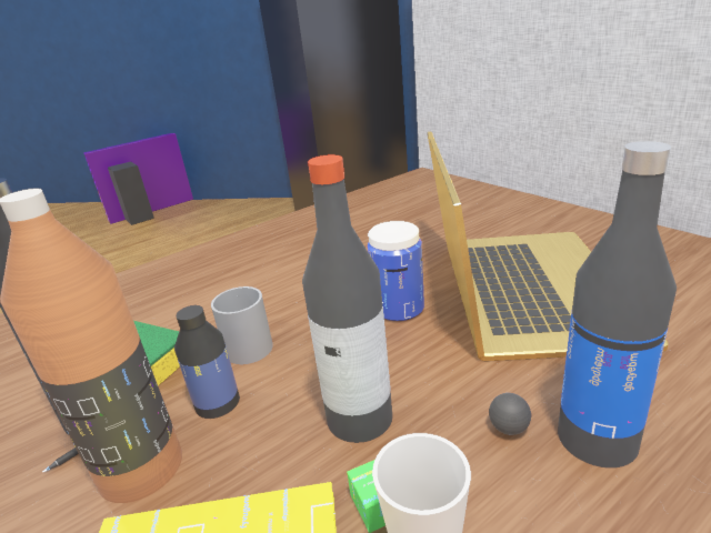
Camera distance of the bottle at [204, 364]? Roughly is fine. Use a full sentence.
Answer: Looking through the camera, the bottle at [204, 364] is about 55 centimeters away.
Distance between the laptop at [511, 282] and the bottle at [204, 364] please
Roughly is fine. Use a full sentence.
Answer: A string stretched from the laptop at [511, 282] to the bottle at [204, 364] would measure 47 centimeters.
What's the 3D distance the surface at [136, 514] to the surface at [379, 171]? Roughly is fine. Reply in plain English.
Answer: Straight-line distance, the surface at [136, 514] to the surface at [379, 171]: 245 centimeters.
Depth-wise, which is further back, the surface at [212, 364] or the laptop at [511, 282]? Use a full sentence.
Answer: Of the surface at [212, 364] and the laptop at [511, 282], the one with the larger depth is the laptop at [511, 282].
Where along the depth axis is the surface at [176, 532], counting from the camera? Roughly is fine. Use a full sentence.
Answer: The surface at [176, 532] appears at a camera distance of 44 centimeters.
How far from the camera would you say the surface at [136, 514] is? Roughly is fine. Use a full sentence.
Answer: From where the picture was taken, the surface at [136, 514] is about 46 centimeters away.
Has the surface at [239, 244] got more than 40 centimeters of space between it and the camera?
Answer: Yes.
